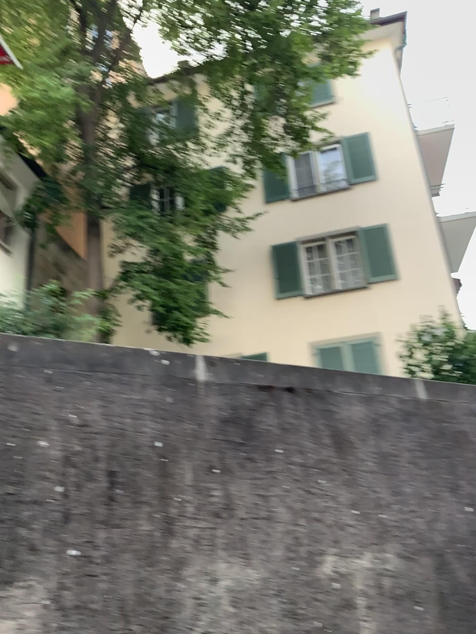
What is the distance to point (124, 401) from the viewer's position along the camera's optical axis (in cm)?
248

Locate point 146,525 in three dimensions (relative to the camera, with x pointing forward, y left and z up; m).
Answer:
(2.28, 0.40, -0.90)

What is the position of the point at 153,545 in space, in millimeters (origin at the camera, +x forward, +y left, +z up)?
(2262, 362, -976)

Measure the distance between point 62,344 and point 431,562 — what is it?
2.38 m

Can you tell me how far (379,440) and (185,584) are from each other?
60.3 inches

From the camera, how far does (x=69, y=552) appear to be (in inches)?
81.9

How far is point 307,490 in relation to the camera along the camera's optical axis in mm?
2818

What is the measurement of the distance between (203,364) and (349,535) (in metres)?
1.20

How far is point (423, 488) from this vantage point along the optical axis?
3.29 metres

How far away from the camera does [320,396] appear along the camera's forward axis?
3.17 meters

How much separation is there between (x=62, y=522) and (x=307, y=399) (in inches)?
59.9

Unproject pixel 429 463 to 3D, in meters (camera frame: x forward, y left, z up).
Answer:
(3.41, -1.22, -0.95)

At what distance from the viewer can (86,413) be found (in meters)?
2.36

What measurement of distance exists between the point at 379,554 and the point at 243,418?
1.05 metres

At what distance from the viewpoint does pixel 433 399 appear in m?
3.76

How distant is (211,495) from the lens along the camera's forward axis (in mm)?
2506

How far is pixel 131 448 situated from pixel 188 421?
33 centimetres

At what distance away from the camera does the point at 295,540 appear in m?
2.64
